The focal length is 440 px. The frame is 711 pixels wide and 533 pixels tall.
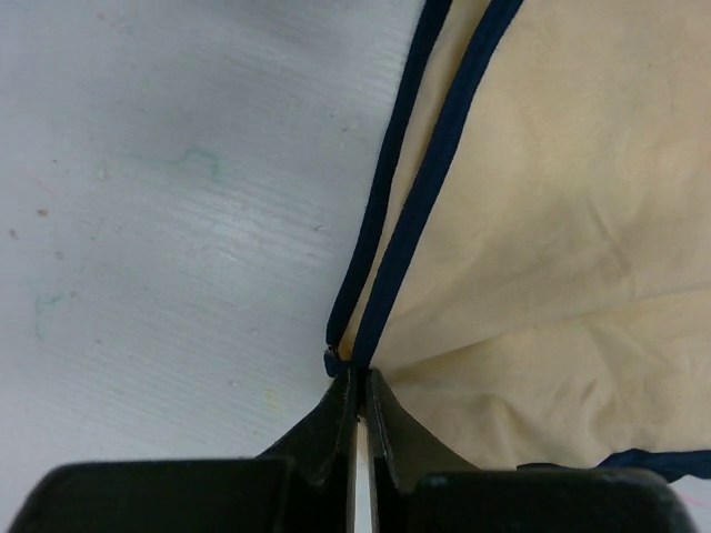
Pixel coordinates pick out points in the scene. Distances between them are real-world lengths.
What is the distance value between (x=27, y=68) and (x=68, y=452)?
0.16 meters

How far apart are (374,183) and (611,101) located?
81mm

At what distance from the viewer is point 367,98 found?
0.14 metres

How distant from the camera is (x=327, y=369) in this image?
17.2 cm

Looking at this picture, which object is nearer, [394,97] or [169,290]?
[394,97]

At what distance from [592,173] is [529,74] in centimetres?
3.9

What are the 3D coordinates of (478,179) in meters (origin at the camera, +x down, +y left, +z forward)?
(-0.032, -0.039, 0.150)

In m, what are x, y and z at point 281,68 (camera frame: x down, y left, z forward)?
(-0.065, 0.026, 0.137)

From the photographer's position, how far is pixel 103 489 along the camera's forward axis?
32 millimetres

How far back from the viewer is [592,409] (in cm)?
17.5

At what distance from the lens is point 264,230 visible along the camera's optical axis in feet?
0.51

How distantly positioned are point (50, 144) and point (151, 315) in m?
0.07

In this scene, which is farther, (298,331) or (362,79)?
(298,331)

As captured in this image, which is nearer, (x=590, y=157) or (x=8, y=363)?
(x=590, y=157)

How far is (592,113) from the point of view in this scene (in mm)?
141

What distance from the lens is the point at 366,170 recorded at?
146 mm

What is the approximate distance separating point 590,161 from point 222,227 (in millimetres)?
128

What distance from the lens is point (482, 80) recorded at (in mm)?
141

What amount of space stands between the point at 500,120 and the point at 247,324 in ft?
0.39

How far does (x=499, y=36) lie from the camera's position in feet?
0.45

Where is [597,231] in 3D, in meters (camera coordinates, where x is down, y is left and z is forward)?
(-0.015, -0.081, 0.151)
